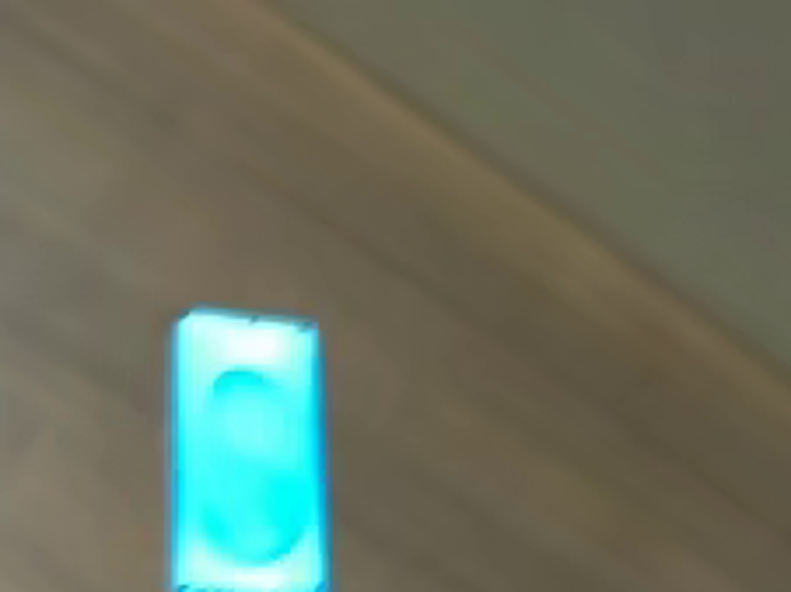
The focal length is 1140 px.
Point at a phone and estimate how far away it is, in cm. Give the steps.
Pixel: (246, 450)
Edge pixels: (173, 469), (327, 469)
Size in the image = 327 − 173 = 154 px
True size ≈ 7.3 cm
Depth = focal length × true size / size in the image = 1140 × 7.3 / 154 = 54.0 cm
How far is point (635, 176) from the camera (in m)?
0.604
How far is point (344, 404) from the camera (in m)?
0.555
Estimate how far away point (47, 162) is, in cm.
55.1
